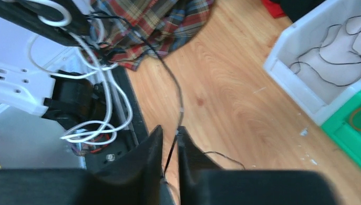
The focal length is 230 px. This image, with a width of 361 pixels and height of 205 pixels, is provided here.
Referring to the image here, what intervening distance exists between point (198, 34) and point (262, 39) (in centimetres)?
13.3

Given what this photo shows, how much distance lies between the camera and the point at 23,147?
1.885 feet

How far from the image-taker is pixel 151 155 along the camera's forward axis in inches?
3.65

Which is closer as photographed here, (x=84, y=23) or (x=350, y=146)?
(x=84, y=23)

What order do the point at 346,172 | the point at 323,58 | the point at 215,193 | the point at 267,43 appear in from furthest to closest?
the point at 267,43 → the point at 323,58 → the point at 346,172 → the point at 215,193

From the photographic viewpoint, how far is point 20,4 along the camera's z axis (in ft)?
0.316

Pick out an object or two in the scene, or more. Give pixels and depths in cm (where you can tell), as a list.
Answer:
- counter (233,97): 39.0 cm
- slippery-looking black strand (180,100)
- cloth (154,7): 44.0 cm

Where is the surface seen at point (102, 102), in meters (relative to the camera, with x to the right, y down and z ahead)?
(-0.162, 0.000, 0.468)

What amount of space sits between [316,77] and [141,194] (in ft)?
1.176

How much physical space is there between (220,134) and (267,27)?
217 mm

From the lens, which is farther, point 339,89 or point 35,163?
point 35,163

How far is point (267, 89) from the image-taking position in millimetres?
370

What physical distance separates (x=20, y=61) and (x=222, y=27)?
0.555m

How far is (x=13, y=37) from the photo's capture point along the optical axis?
1.927ft

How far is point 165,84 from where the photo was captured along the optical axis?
1.513ft

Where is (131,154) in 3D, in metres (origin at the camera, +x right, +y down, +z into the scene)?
(-0.020, 0.022, 0.094)

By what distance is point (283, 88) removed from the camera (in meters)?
0.331

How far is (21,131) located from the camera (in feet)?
1.977
